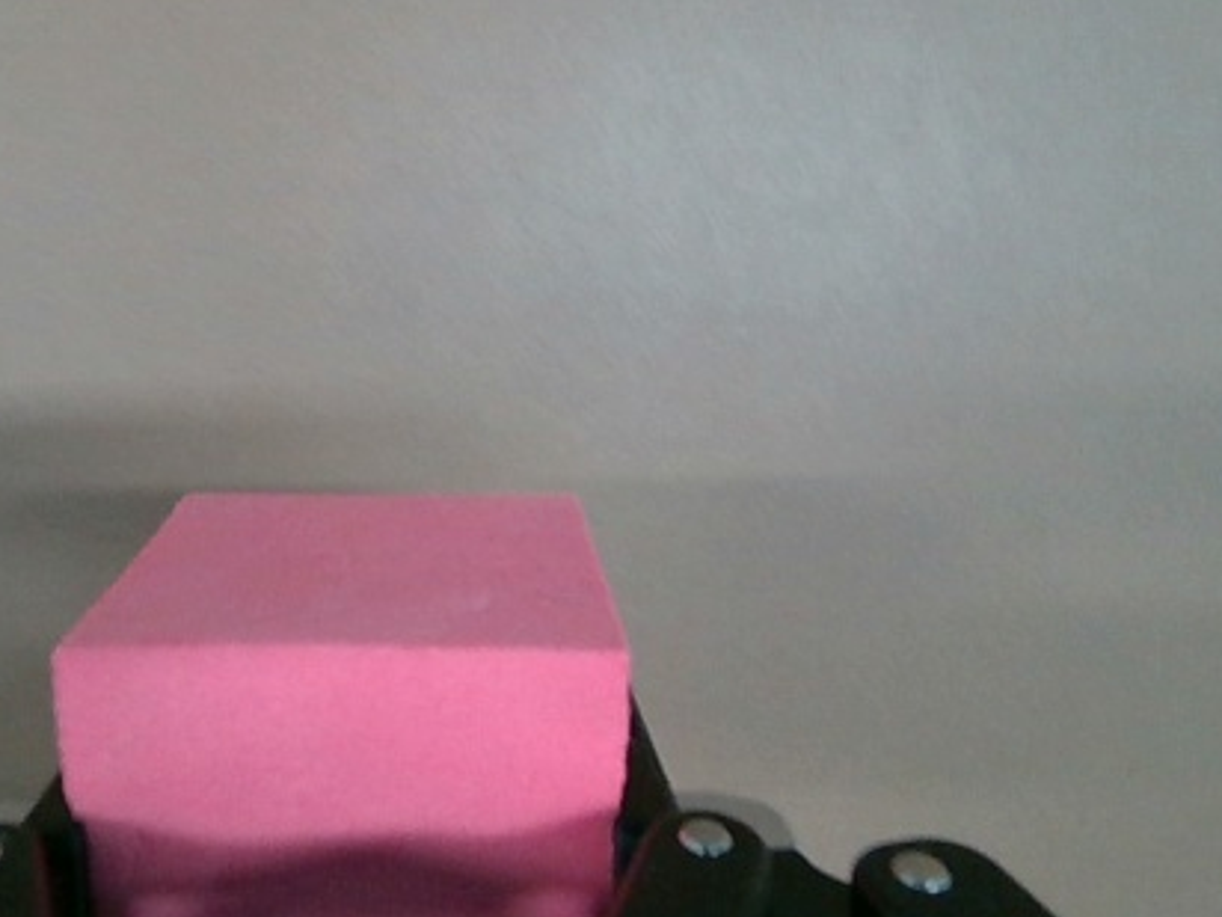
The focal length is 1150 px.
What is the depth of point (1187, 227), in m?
0.28
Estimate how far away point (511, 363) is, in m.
0.28
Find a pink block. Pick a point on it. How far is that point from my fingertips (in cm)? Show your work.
Where the fingertips would meet: pixel (373, 722), depth ≈ 16.4 cm
Pink block: pixel (339, 707), depth ≈ 11.6 cm
Forward = object depth − fingertip depth = 11.6 − 16.4 = -4.8 cm
Right of the fingertips ≈ 0.0 cm
Down from the fingertips ≈ -1.9 cm
Straight-line distance = √(forward² + right² + down²) = √((-4.8)² + 0.0² + (-1.9)²) = 5.2 cm
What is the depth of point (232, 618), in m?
0.12
